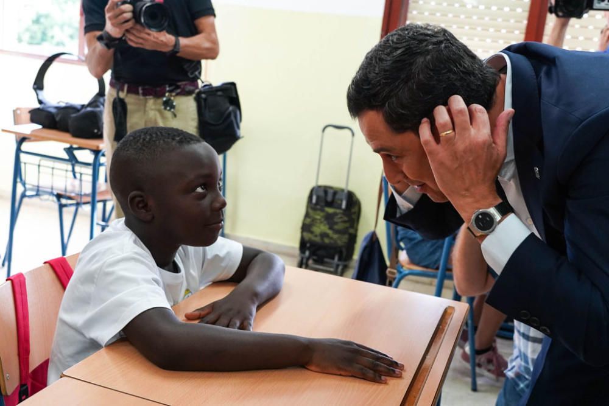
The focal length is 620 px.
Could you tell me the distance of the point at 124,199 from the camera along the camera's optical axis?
128 cm

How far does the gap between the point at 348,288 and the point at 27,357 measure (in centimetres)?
69

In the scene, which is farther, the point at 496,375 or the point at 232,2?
the point at 232,2

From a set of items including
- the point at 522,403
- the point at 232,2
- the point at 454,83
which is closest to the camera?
the point at 454,83

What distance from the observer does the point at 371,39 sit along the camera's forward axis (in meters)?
3.75

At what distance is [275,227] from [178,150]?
9.61ft

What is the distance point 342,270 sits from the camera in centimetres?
393

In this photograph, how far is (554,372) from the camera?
114 cm

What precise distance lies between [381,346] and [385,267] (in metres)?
1.49

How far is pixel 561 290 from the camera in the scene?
91cm

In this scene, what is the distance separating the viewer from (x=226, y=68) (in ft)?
13.3

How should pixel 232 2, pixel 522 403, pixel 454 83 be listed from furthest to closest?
1. pixel 232 2
2. pixel 522 403
3. pixel 454 83

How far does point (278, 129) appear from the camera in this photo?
13.2 ft

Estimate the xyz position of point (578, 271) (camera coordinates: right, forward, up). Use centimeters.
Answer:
(42, 93, -10)

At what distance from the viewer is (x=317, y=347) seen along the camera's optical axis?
1.03m

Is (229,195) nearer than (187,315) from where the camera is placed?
No

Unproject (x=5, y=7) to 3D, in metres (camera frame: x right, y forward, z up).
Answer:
(-2.29, 4.72, 1.49)

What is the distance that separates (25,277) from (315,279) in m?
0.64

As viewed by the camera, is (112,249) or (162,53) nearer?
(112,249)

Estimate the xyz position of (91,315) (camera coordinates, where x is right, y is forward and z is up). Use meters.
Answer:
(-0.36, 1.05, -0.19)

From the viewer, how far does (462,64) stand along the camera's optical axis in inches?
39.8

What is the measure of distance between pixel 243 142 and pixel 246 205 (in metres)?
0.43

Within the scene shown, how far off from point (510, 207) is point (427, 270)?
5.44ft
